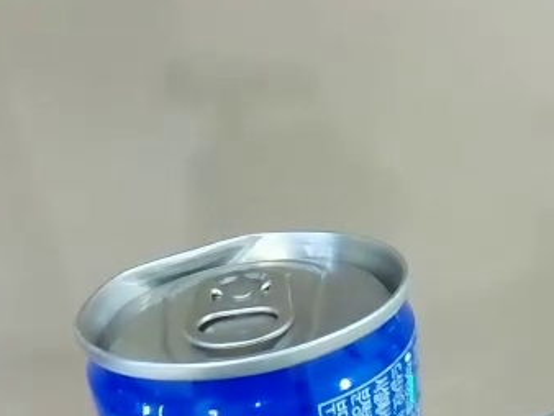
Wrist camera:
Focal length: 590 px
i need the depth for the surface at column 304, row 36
33.2 centimetres
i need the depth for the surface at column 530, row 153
35.8 centimetres
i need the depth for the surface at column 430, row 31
34.0 centimetres
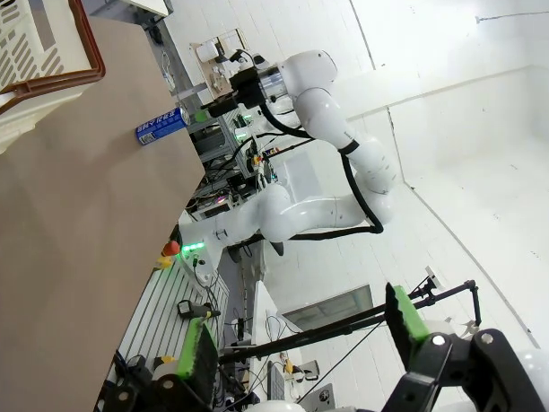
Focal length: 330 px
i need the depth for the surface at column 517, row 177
372.1 centimetres
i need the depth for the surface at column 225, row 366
91.9 centimetres
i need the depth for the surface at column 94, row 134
56.1 centimetres
